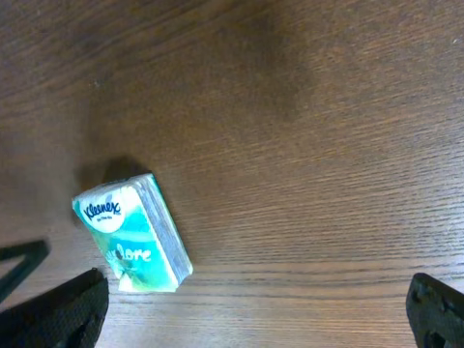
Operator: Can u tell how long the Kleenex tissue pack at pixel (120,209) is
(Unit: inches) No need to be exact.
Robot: About 3 inches.
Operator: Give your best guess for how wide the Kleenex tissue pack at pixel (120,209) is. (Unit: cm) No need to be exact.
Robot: 5 centimeters or so.
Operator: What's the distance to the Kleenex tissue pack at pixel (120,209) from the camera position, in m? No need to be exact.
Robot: The depth is 0.19 meters.
